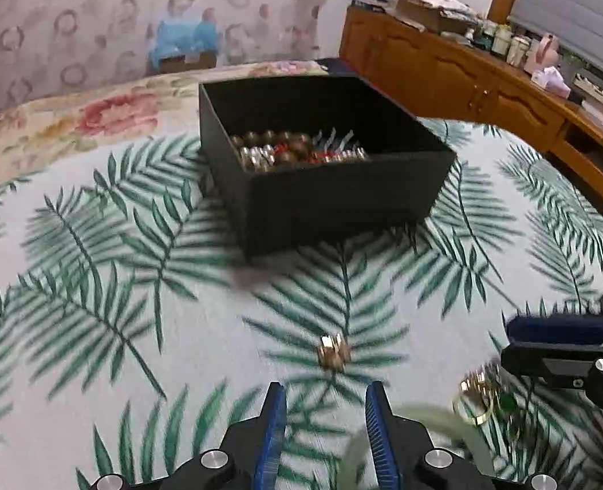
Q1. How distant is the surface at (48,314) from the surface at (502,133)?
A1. 49.9 cm

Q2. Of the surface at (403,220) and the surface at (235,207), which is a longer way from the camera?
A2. the surface at (403,220)

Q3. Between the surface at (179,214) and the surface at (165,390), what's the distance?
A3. 11.1 cm

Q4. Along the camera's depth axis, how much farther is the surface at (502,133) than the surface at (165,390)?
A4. 26.1 cm

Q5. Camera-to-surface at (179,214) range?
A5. 20.9 cm

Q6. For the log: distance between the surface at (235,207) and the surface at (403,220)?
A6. 10.6 cm

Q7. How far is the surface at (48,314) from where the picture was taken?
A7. 15.0 cm

